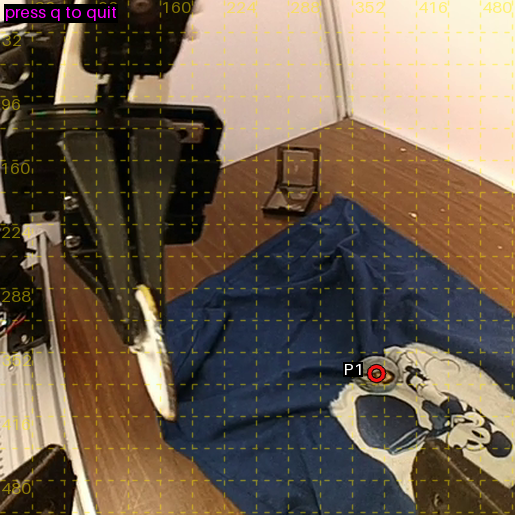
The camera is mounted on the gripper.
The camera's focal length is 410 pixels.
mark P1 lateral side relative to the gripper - Right
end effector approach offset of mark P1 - 8.5 inches
